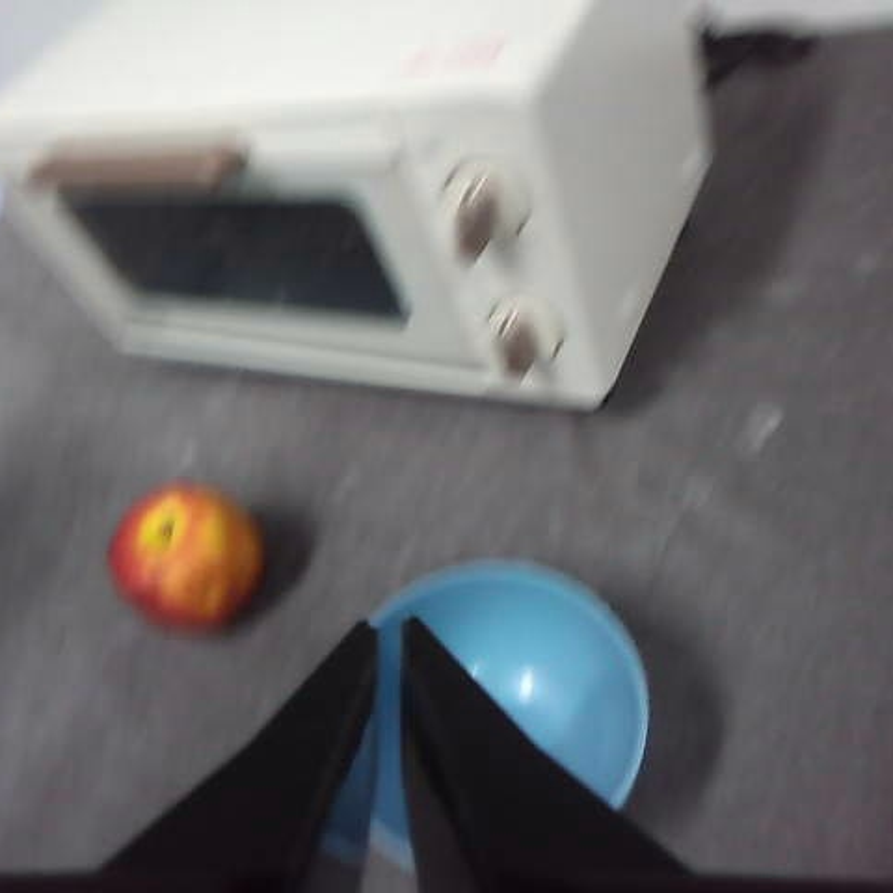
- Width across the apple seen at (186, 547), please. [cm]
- 7.6 cm
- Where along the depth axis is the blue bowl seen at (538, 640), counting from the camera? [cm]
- 35.1 cm
